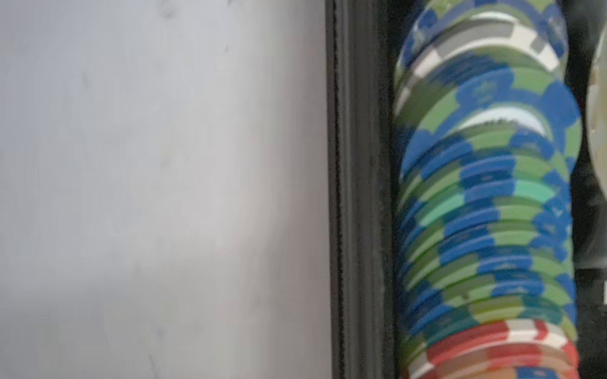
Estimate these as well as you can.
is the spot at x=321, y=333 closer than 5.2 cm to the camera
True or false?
False.

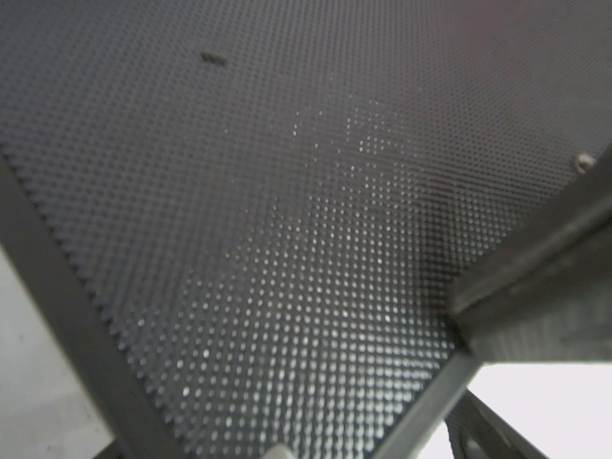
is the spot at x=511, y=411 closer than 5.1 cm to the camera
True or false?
False.

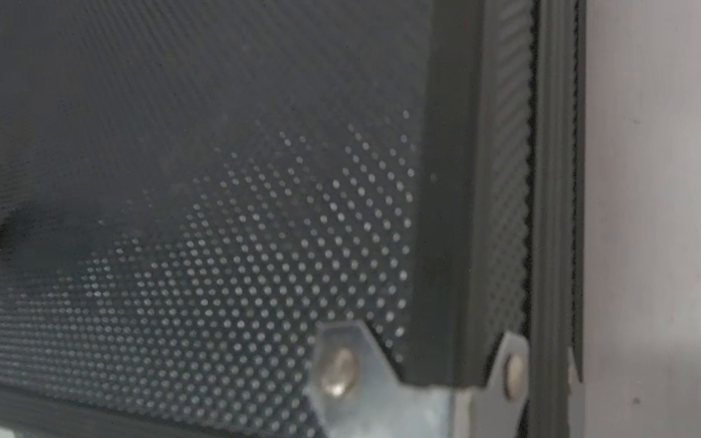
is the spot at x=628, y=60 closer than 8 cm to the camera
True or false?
False.

